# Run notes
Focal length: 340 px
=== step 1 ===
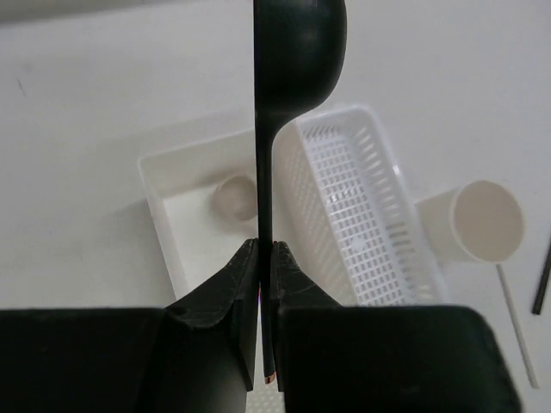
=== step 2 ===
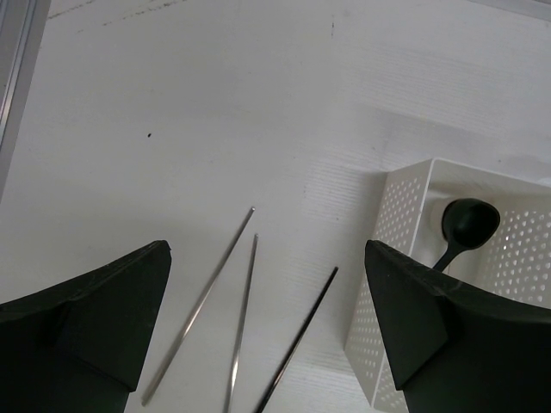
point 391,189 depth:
326 mm
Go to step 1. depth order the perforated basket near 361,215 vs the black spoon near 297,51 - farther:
the perforated basket
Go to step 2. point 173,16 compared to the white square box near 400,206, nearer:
the white square box near 400,206
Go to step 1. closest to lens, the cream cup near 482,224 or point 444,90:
the cream cup near 482,224
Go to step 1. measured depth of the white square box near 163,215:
317 mm
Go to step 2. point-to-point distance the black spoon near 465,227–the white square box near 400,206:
67 mm
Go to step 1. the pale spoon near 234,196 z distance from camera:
334 mm
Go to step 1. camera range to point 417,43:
417 mm
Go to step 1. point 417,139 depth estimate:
391 mm
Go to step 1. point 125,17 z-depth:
349 mm
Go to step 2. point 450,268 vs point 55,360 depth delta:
276 mm
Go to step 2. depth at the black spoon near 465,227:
306 mm
